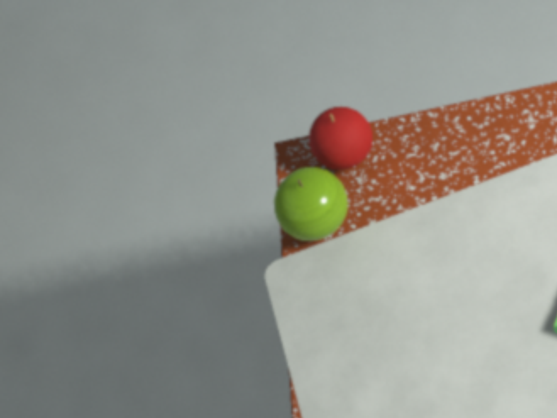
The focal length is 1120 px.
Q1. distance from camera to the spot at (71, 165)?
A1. about 7.6 feet

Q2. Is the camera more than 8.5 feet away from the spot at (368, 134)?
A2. no

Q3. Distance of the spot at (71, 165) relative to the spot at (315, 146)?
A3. about 4.2 feet

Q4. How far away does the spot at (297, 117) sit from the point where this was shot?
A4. about 7.3 feet

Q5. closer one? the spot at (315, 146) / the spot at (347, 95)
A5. the spot at (315, 146)

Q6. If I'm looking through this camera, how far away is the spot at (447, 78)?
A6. about 7.1 feet

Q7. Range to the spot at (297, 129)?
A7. about 7.2 feet

